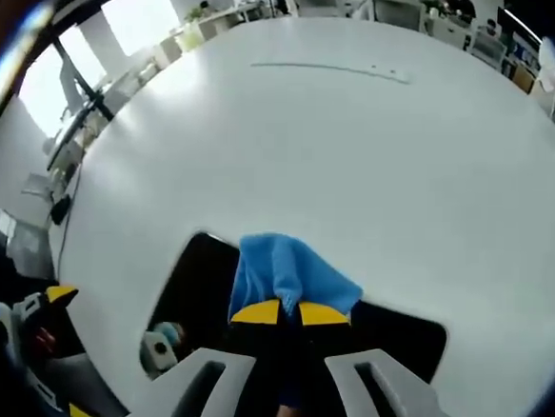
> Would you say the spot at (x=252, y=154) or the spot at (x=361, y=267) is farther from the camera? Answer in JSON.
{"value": "spot at (x=252, y=154)"}
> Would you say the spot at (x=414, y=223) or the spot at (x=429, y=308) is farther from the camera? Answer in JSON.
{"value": "spot at (x=414, y=223)"}
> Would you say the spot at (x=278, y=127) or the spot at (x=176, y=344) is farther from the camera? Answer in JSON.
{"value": "spot at (x=278, y=127)"}
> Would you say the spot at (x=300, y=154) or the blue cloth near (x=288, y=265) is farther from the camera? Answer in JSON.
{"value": "spot at (x=300, y=154)"}
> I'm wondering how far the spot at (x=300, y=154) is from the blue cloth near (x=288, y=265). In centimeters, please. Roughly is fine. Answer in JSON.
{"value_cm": 11}
